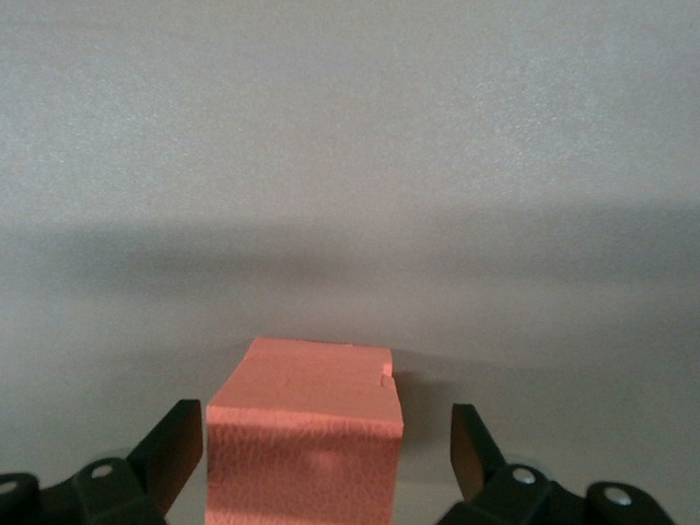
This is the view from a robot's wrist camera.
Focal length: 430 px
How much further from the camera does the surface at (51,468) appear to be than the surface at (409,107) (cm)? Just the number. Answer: 3.4
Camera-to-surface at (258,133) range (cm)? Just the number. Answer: 16.7
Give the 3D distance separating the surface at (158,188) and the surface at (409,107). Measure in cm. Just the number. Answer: 10.6
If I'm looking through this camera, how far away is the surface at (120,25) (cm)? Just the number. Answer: 16.1
